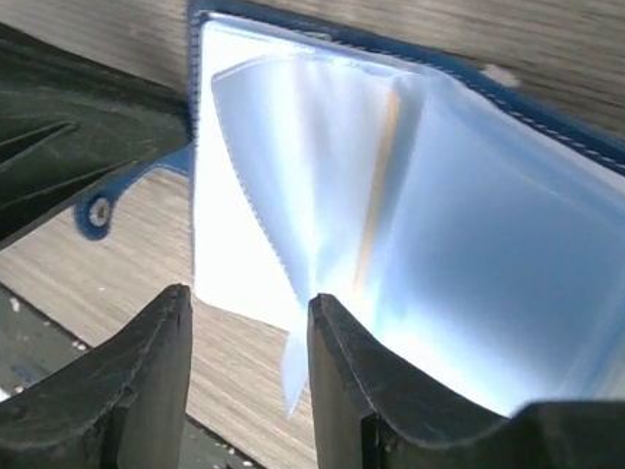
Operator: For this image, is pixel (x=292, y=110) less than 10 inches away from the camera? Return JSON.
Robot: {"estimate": true}
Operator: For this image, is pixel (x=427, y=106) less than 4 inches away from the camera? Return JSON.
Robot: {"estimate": false}
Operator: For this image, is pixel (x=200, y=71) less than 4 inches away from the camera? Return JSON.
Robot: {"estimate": false}
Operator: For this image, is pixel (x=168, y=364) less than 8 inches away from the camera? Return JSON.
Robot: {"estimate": true}
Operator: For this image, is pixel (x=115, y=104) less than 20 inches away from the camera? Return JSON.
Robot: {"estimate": true}
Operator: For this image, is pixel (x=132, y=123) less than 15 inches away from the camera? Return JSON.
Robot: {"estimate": true}
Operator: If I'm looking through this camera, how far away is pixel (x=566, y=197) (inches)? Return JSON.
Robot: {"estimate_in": 5.6}
